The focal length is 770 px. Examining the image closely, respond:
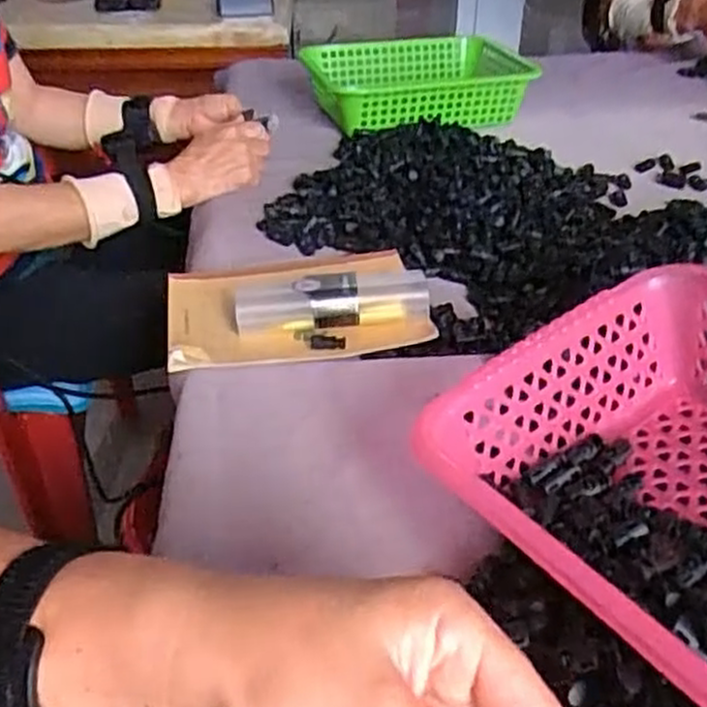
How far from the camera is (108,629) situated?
25.9 cm

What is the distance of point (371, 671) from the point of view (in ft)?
0.755

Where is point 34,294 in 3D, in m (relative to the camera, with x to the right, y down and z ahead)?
(-0.348, -0.065, 0.843)

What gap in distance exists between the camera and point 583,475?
442 mm

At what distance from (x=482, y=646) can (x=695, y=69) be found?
4.128 ft

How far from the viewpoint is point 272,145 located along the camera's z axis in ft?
3.124

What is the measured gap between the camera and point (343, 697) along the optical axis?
225 mm

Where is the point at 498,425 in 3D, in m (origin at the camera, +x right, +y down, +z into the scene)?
(0.083, 0.041, 0.439)

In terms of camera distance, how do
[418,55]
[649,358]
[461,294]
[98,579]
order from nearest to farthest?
[98,579], [649,358], [461,294], [418,55]

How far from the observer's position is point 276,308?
0.615 metres

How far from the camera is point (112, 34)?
172.8 centimetres

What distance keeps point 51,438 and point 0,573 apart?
60.1cm

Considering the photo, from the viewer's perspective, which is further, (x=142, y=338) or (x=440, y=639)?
(x=142, y=338)

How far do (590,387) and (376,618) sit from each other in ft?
0.871

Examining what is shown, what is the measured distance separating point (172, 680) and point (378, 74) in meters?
1.046

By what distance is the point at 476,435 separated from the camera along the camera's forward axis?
0.438 metres

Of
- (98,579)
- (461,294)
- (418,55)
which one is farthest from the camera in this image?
(418,55)

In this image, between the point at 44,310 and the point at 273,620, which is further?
the point at 44,310

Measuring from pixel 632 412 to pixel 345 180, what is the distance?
0.488m

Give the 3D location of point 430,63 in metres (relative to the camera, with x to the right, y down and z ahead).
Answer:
(0.119, -0.450, 1.158)

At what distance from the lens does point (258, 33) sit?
1.768 metres

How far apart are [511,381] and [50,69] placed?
1.698 meters

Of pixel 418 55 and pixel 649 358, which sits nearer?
pixel 649 358
